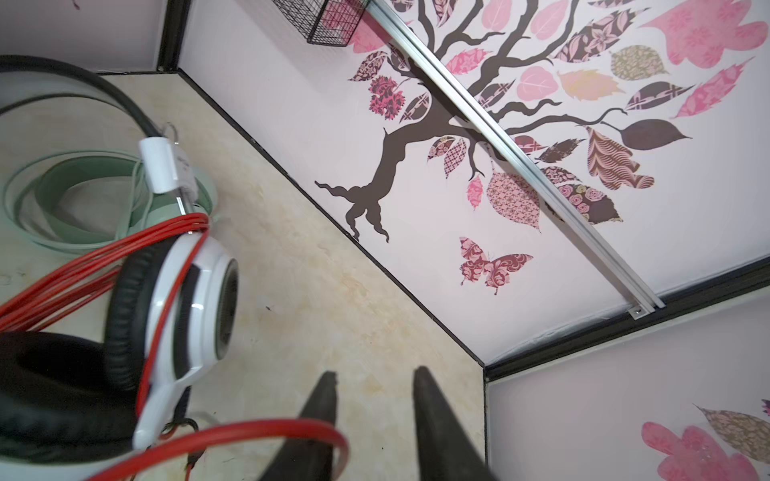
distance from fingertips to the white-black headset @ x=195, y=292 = 4.9 inches
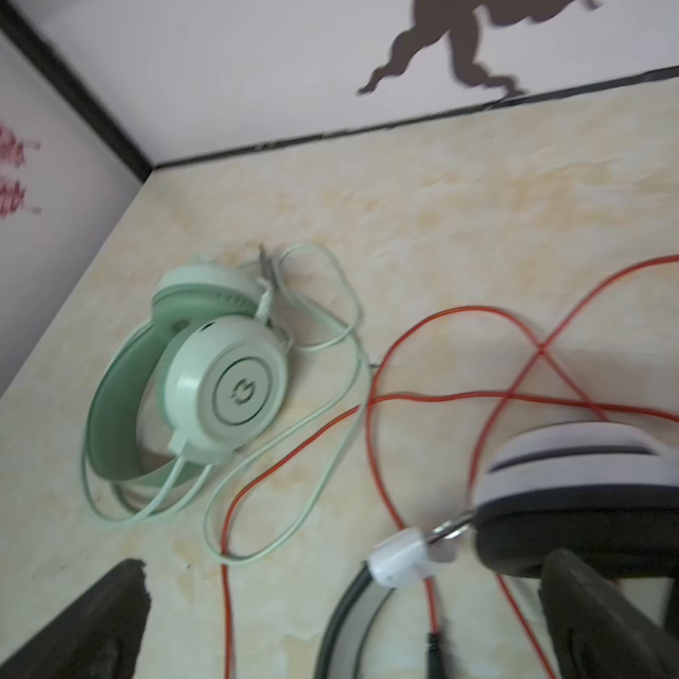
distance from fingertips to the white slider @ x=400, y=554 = 5.1 inches
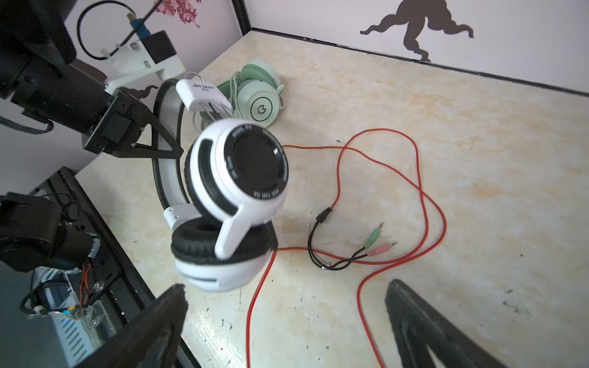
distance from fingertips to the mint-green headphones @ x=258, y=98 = 15.4 inches
